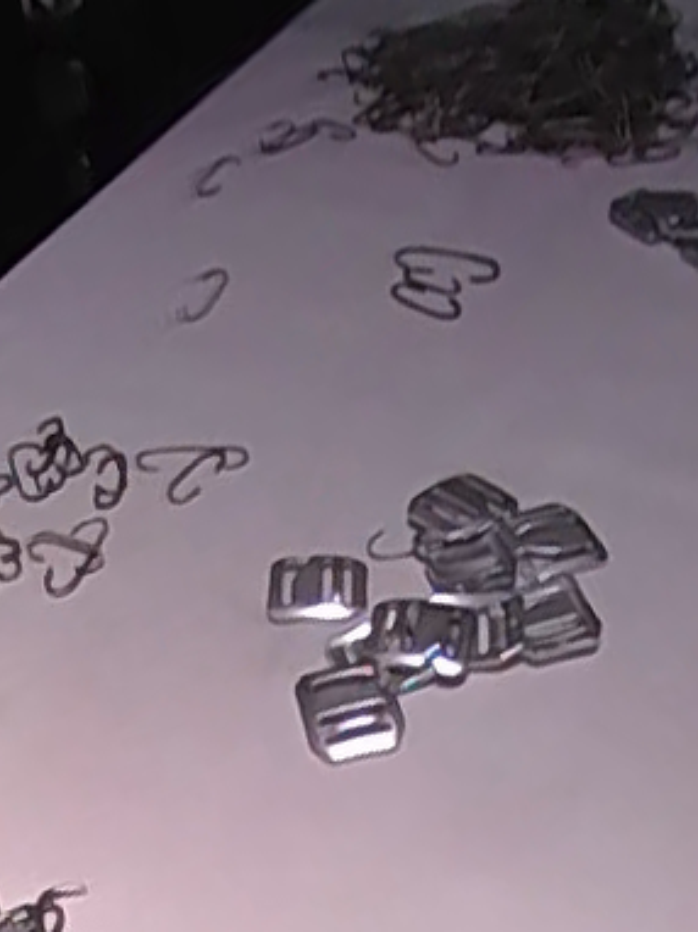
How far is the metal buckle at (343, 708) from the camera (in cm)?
44.1
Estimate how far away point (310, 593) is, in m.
0.483
